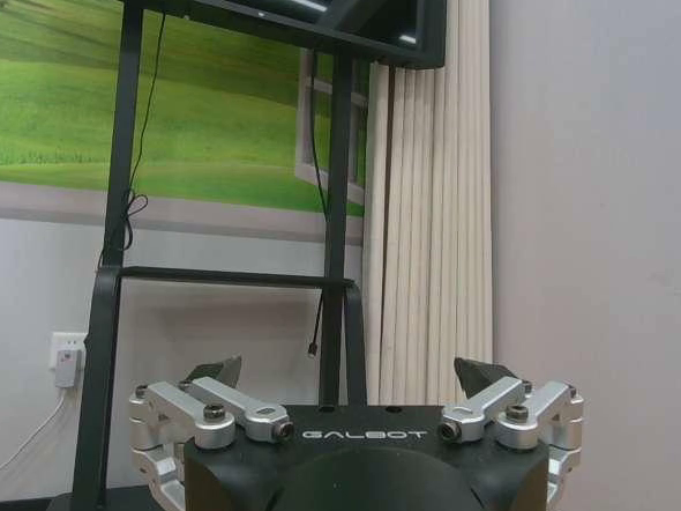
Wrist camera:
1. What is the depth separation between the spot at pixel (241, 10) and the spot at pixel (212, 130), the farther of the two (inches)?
8.2 in
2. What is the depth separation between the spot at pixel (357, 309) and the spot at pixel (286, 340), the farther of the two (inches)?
7.2 in
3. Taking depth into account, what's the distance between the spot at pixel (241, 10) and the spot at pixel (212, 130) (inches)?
12.2 in
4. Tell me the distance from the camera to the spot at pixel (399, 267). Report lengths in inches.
46.2 in
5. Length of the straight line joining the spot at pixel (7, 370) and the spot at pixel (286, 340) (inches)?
25.5 in
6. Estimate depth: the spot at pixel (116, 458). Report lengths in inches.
41.2 in
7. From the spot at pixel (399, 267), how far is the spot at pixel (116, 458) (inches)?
32.8 in
